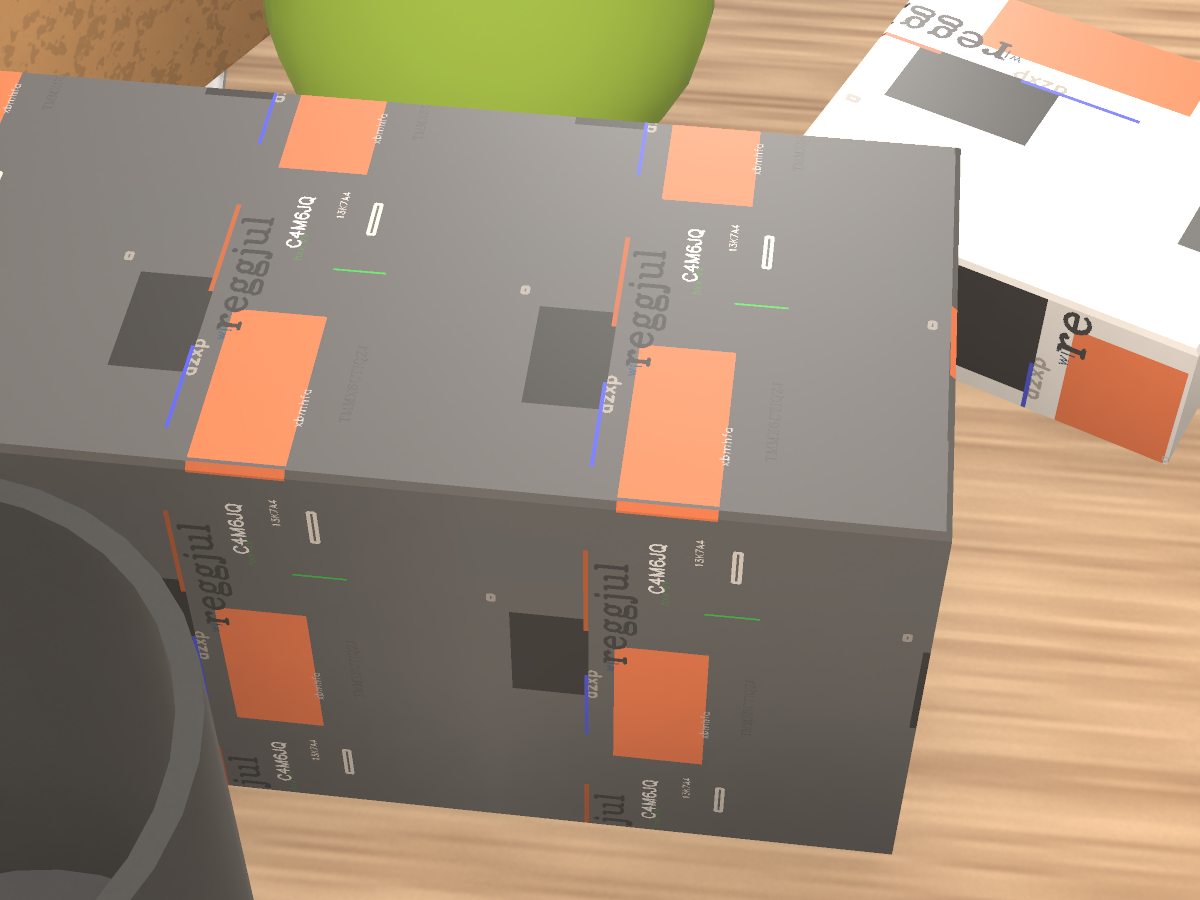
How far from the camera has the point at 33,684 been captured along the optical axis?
27.8 cm

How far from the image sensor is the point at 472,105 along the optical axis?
368 mm

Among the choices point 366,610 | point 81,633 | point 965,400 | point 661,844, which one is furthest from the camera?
point 965,400

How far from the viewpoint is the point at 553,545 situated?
0.275m

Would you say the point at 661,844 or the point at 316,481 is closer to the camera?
the point at 316,481

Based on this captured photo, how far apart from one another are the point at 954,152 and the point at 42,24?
0.539 feet

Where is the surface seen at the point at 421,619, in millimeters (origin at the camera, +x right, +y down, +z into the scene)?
(-23, 22, 290)

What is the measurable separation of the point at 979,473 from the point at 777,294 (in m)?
0.091

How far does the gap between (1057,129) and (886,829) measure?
0.134 meters

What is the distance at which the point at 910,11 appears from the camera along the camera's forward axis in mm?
405

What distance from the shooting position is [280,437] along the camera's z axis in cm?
27.5

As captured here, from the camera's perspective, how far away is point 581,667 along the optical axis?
0.294 meters

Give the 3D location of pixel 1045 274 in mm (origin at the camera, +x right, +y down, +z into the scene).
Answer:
(71, -28, 361)

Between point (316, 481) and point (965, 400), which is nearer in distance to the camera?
point (316, 481)

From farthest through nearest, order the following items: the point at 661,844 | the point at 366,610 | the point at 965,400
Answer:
the point at 965,400
the point at 661,844
the point at 366,610

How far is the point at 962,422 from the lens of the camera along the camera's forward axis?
0.377 metres

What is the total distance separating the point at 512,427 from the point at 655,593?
27 millimetres

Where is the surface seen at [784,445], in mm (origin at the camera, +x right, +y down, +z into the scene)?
(22, -1, 274)

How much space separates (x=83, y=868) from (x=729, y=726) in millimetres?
92

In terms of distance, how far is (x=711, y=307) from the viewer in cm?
28.9

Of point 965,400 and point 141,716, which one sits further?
point 965,400

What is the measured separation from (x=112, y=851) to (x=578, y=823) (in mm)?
66

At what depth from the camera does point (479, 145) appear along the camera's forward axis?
0.310m
